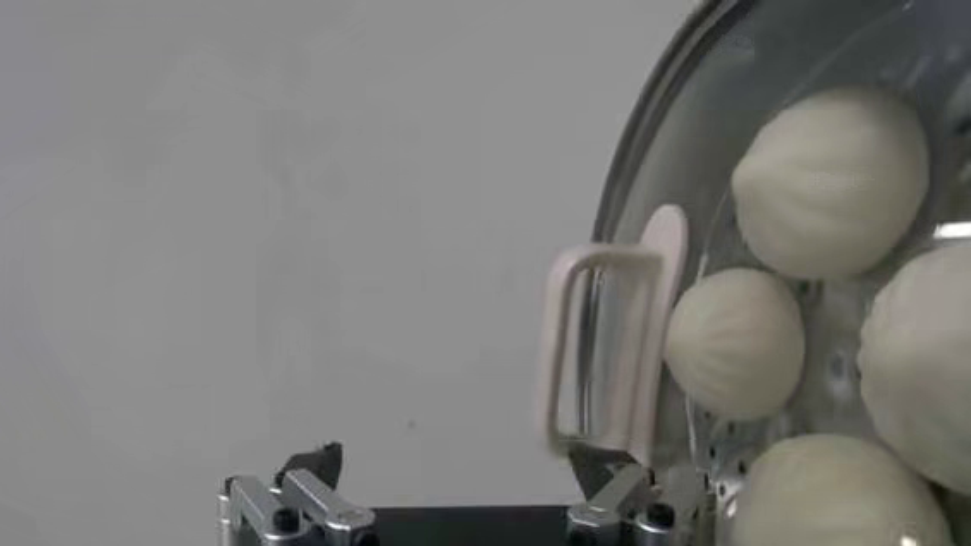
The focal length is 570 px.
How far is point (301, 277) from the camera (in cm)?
53.2
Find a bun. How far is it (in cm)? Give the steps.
Location: (829, 181)
Edge pixels: (758, 132), (904, 233)
Span in pixels = √((904 − 758)² + (233 − 132)²) = 178 px
Physical span ≈ 6.6 cm
Depth = focal length × physical span ÷ span in pixels = 570 × 6.6 ÷ 178 = 21.1 cm
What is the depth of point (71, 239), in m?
0.524
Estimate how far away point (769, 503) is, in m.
0.222
